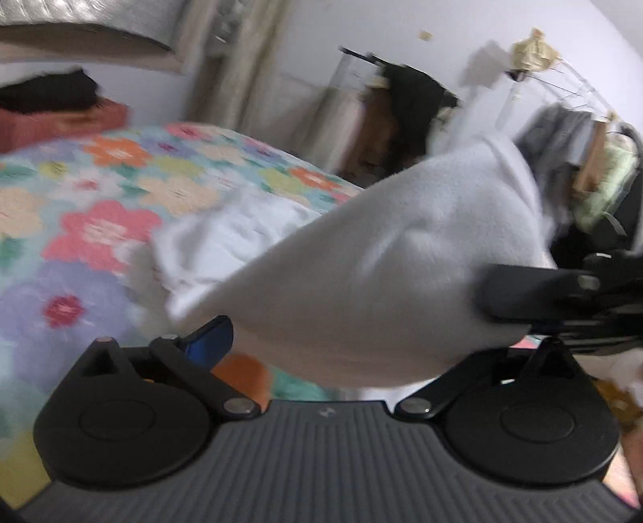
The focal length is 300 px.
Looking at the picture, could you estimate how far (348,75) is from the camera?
4.095 feet

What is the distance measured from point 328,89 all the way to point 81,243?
4.396 ft

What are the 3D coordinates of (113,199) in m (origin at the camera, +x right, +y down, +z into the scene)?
(-0.331, -0.083, 0.376)

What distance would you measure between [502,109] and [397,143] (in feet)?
2.636

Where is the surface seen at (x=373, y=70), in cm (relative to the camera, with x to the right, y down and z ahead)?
(22.2, -85.9, 121.8)

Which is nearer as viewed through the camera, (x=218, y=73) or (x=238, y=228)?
(x=238, y=228)

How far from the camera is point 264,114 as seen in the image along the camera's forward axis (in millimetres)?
1581

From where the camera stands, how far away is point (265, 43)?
3.980ft

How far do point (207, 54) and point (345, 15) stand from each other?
77.4cm

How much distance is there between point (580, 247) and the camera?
1.239 m

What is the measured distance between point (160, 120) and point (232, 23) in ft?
1.914

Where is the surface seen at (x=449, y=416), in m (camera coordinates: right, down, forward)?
(0.027, 0.036, 0.056)

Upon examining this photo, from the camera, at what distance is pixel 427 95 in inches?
44.87

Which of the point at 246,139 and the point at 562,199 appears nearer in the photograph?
the point at 246,139

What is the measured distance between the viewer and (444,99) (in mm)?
1157

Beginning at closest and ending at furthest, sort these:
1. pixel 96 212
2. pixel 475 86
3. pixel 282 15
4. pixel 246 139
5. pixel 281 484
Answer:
1. pixel 281 484
2. pixel 96 212
3. pixel 246 139
4. pixel 282 15
5. pixel 475 86

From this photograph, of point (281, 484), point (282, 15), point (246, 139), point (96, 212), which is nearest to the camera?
point (281, 484)

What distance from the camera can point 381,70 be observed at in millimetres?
1182

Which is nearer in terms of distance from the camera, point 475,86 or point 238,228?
point 238,228

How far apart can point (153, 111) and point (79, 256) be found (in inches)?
47.48

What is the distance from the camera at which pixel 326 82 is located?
146.3cm

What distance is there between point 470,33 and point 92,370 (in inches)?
76.10

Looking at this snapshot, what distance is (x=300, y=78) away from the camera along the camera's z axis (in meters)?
1.473
